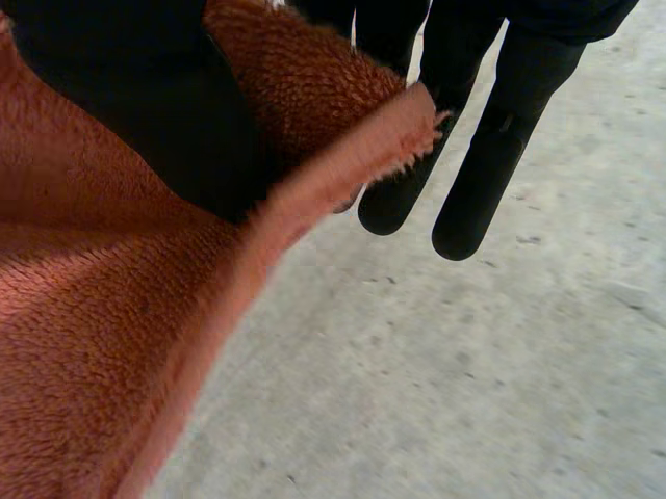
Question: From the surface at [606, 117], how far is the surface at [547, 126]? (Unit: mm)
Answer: 67 mm

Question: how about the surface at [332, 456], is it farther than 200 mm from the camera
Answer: yep

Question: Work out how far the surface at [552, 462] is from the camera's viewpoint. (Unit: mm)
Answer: 414 mm

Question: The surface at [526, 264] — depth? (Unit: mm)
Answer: 485 mm

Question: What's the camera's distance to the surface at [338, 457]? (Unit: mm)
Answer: 469 mm

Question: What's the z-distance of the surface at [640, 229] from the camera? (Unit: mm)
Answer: 462 mm

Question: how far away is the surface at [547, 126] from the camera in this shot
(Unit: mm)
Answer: 530 mm

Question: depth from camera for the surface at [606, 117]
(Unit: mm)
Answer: 511 mm

